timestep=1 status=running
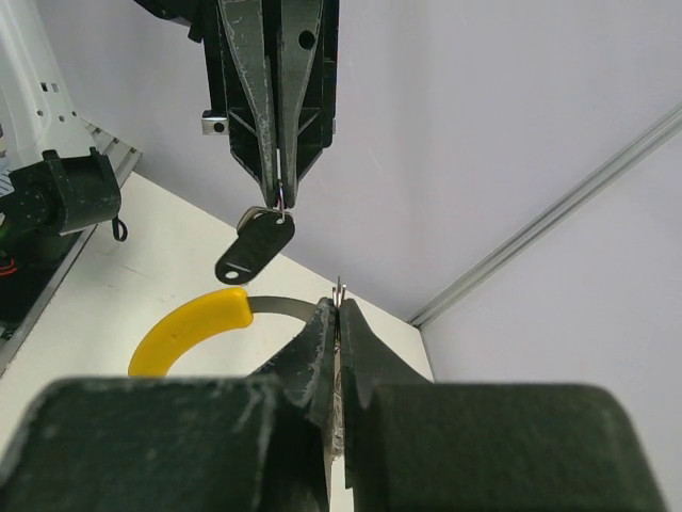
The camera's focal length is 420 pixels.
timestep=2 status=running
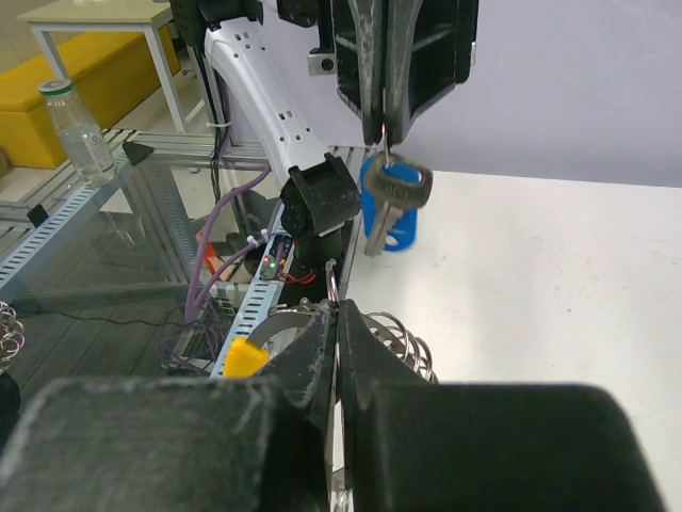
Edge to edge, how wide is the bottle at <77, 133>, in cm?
roughly 6.1 cm

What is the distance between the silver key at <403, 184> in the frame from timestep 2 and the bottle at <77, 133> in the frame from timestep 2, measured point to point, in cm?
Approximately 71.1 cm.

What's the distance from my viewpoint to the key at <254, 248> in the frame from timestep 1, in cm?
19.2 cm.

